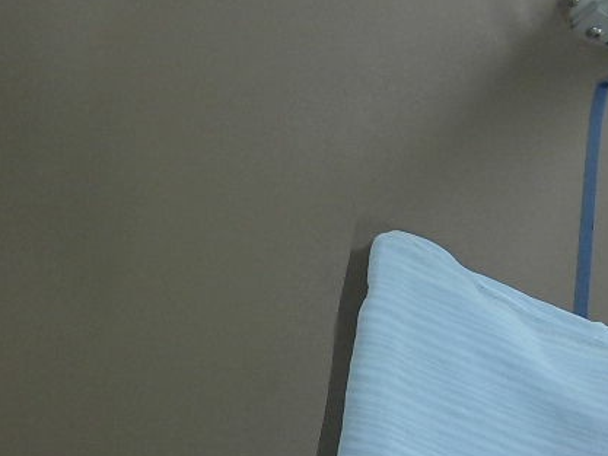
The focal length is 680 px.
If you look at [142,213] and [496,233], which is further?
[496,233]

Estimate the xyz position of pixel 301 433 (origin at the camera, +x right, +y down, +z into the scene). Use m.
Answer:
(-0.001, 0.095, 0.312)

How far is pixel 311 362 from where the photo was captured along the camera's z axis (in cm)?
32.5

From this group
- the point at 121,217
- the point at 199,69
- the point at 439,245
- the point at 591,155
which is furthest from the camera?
the point at 591,155

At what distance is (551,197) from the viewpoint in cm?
42.0

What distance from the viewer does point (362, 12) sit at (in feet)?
1.338

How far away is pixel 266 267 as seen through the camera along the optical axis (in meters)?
0.332

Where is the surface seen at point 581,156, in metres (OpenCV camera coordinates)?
(0.172, -0.044, 0.440)

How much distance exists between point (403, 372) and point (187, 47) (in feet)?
0.656

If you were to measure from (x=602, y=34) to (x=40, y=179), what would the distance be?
37.3 cm

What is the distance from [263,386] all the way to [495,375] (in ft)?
0.431

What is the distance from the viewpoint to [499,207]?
40.2 centimetres

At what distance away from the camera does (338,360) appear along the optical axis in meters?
0.332

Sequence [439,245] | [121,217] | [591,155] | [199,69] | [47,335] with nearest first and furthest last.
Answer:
[47,335] < [121,217] < [199,69] < [439,245] < [591,155]

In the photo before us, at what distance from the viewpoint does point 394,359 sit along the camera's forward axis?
34.3 centimetres

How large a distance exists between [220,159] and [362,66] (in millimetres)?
109

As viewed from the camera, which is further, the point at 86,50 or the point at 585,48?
the point at 585,48

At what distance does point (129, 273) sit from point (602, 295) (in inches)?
10.92

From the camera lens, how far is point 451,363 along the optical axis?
14.07 inches

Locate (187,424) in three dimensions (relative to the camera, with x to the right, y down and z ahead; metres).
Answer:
(-0.051, 0.087, 0.292)

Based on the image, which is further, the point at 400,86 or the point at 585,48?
the point at 585,48

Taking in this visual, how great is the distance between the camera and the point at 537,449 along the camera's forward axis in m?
0.362

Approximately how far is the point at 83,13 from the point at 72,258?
0.127 metres
